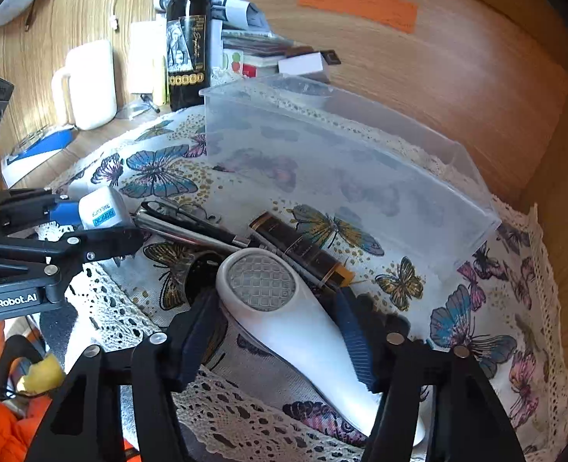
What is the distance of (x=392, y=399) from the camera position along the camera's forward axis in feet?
0.15

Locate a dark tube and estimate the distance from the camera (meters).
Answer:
(300, 248), 0.156 meters

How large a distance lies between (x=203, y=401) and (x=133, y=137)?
0.971 feet

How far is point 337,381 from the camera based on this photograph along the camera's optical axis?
87mm

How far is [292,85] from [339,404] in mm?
348

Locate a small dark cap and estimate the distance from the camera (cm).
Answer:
(200, 276), 13.5 cm

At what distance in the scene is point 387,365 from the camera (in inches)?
2.52

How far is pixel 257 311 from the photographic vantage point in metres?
0.10

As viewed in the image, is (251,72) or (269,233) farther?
(251,72)

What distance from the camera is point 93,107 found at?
0.25 metres

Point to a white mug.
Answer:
(88, 86)

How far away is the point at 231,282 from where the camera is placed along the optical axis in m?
0.11

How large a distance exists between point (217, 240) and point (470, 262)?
236 mm

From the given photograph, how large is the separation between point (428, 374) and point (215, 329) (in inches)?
4.11

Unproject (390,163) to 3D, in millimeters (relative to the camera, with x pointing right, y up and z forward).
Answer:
(70, 44, 140)

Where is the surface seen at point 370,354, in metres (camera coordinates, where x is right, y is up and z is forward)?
(0.029, -0.041, 0.068)

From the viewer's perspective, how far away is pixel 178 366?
0.202 ft

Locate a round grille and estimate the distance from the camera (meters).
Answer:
(281, 306), 0.100 meters

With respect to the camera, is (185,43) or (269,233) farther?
(185,43)

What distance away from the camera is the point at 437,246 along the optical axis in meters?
0.16

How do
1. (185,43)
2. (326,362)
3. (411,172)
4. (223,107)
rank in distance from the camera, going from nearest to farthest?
(326,362) → (411,172) → (223,107) → (185,43)
